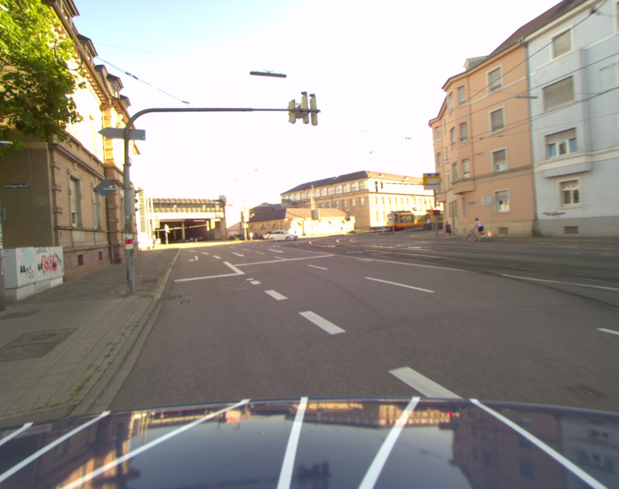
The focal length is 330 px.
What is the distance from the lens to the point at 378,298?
7779 millimetres

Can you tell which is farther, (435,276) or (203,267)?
(203,267)

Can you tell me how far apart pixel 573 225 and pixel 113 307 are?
89.2ft

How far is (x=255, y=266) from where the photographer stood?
16.8 meters

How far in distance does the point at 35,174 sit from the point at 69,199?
2.04m

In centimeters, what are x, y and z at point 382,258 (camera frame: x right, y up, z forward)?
(360, -67, 1656)

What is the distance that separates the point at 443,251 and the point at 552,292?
1097cm

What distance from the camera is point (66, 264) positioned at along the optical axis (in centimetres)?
1280

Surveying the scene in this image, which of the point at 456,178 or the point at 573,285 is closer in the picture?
the point at 573,285

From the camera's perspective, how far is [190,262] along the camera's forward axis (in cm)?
2175

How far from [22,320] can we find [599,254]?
1976cm

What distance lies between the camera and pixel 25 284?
9249 millimetres

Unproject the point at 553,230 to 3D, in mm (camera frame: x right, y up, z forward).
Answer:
(17490, 1012, 23966)

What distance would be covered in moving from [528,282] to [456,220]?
30678 millimetres

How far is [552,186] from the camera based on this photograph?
23.8m

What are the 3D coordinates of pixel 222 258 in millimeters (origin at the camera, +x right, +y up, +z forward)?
(-6149, -929, 23202)

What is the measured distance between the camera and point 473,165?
97.8ft

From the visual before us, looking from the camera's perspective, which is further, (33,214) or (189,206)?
(189,206)

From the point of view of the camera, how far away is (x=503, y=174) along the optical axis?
27175 millimetres

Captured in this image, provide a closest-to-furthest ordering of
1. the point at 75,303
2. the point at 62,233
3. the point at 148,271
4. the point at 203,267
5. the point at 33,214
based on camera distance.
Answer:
the point at 75,303
the point at 33,214
the point at 62,233
the point at 148,271
the point at 203,267

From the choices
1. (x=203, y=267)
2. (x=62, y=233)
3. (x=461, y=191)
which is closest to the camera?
(x=62, y=233)

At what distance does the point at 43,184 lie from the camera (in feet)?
38.3

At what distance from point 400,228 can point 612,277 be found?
2088 inches
